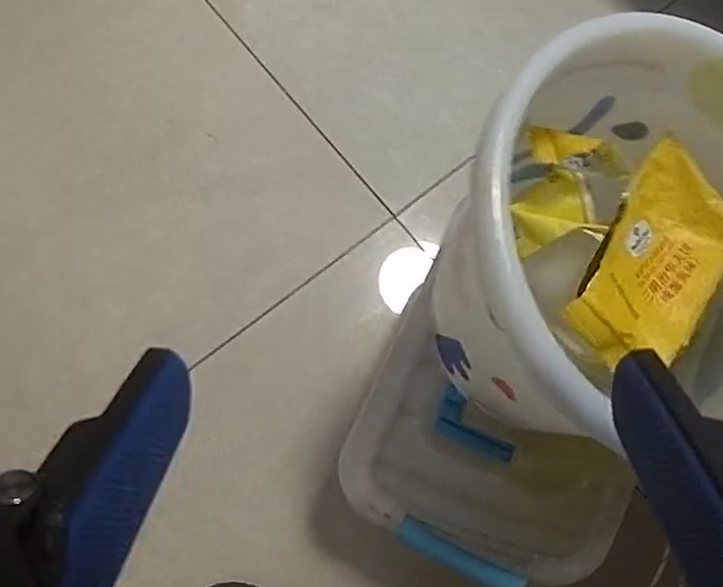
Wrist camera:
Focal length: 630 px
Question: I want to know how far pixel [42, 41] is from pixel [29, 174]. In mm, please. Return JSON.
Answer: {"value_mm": 154}

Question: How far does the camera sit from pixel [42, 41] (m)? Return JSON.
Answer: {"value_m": 0.549}

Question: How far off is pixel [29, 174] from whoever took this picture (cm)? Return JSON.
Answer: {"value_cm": 51.4}

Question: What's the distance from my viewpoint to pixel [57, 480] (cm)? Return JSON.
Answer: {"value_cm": 7.8}

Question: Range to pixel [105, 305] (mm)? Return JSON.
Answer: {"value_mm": 491}

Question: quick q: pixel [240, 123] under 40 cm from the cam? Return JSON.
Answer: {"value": false}

